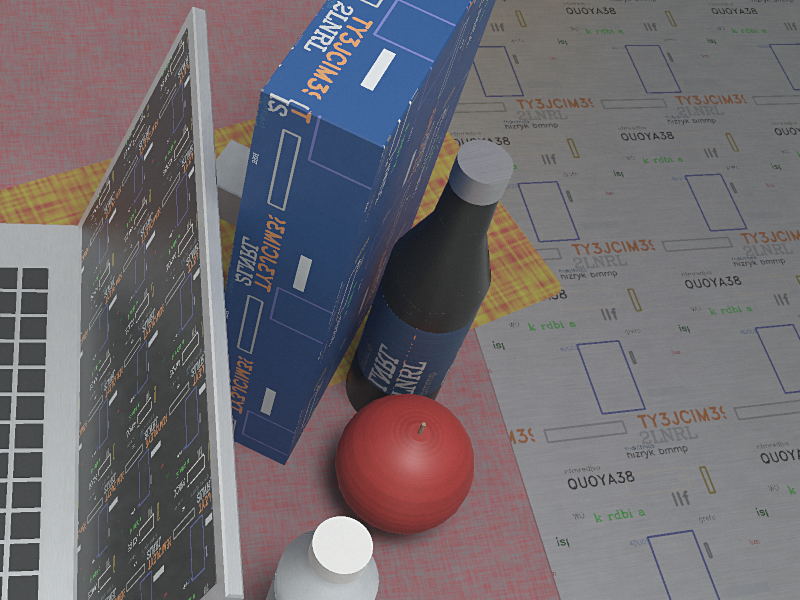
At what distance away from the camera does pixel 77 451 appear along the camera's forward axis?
28.08 inches

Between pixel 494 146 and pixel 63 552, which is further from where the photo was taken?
pixel 63 552

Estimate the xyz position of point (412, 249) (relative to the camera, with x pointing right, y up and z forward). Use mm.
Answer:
(7, 28, 671)

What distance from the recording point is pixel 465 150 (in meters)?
0.62

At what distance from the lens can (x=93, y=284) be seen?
747mm

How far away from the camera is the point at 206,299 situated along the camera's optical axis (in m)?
0.56

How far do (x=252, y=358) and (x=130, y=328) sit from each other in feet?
0.23

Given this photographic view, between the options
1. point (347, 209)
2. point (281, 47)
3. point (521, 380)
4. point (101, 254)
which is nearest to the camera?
point (347, 209)

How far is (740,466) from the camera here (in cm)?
194.3

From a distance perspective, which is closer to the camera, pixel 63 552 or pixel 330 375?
pixel 63 552

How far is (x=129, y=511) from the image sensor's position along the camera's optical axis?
60.7 centimetres

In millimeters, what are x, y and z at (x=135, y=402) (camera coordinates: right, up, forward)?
(-138, -53, 630)

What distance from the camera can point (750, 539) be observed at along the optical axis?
186.9cm

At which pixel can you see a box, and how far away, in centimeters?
(334, 195), 55.2 centimeters

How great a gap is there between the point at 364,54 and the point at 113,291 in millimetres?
243

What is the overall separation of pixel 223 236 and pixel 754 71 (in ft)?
6.34

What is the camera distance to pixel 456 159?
62.0cm

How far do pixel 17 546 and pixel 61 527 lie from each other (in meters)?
0.03
